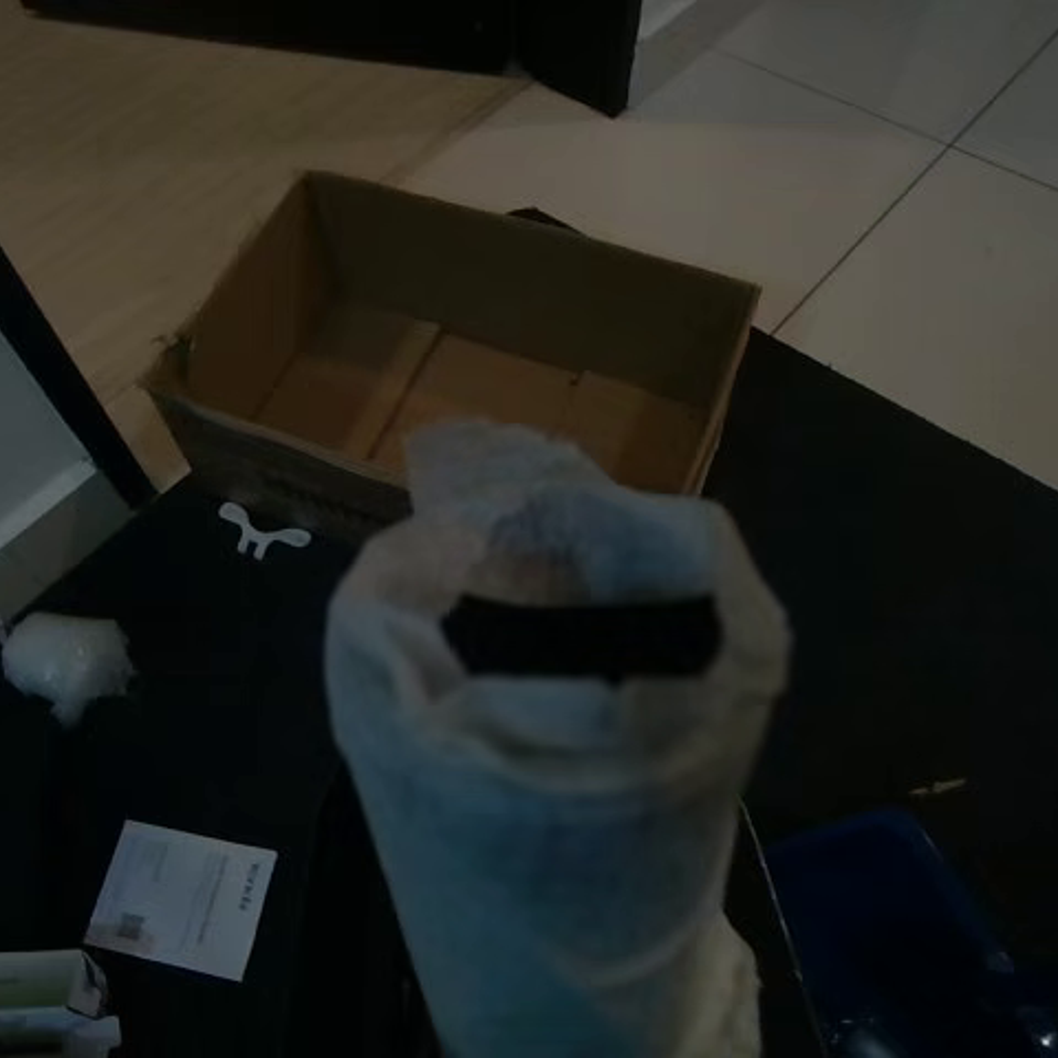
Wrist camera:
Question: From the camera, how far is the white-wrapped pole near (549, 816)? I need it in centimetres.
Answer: ~10.4 centimetres

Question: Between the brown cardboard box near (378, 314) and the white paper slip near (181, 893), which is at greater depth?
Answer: The brown cardboard box

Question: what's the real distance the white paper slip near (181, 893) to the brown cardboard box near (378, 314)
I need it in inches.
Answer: ~24.1 inches

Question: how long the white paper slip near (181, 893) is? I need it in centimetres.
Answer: ~12.3 centimetres

